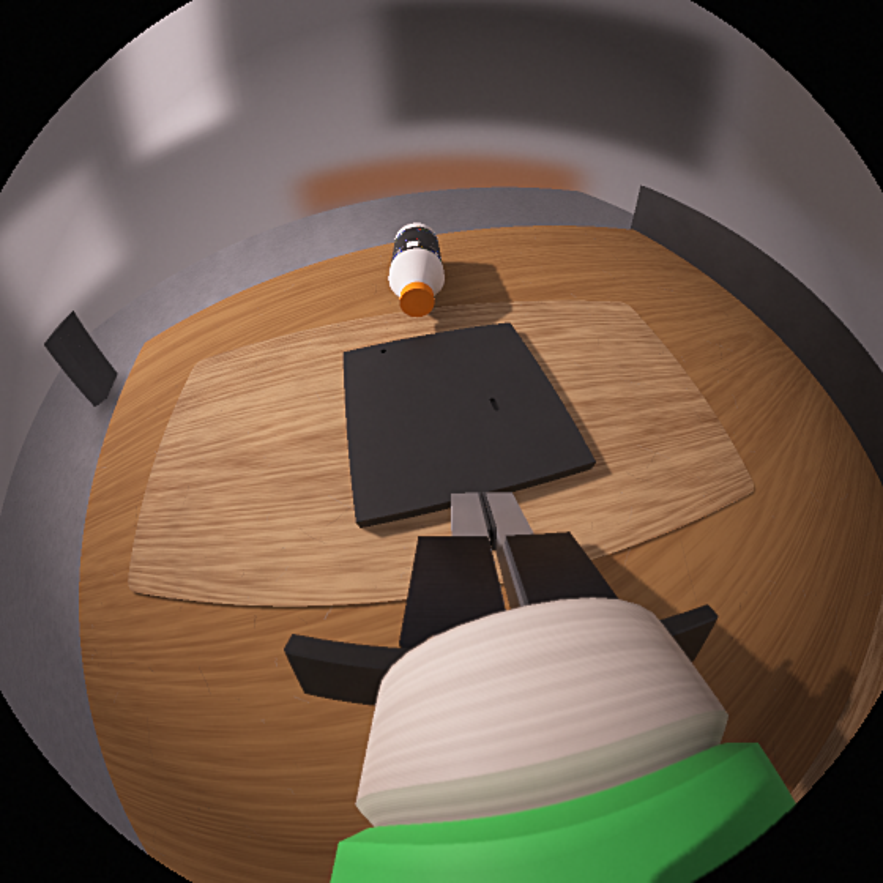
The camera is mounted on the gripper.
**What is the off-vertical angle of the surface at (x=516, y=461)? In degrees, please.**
90

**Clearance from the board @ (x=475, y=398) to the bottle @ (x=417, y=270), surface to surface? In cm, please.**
2.3

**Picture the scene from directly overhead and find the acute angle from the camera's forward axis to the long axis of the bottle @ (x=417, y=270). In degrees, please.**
1

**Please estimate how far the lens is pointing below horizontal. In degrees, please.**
56

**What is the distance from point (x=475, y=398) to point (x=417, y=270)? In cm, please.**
13.9

